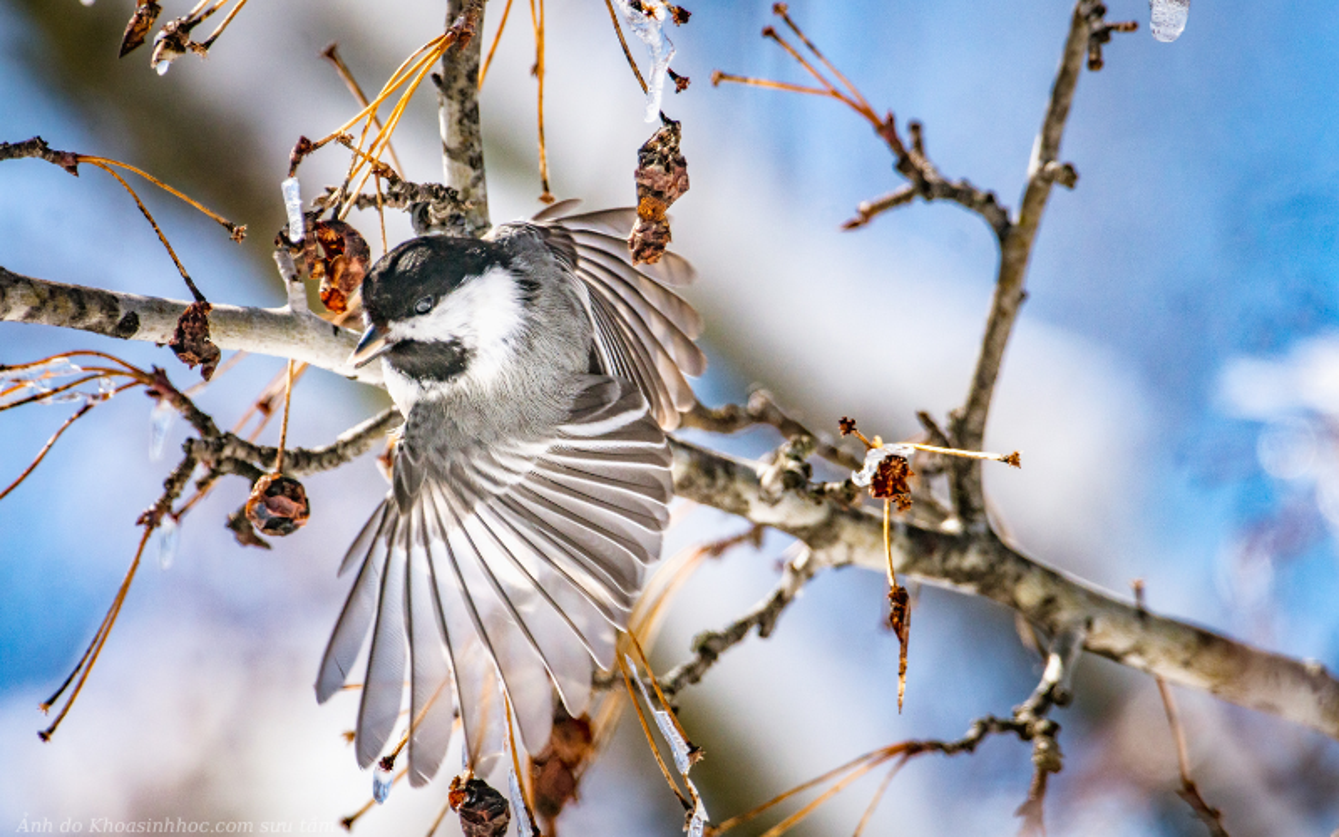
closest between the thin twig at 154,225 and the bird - the thin twig
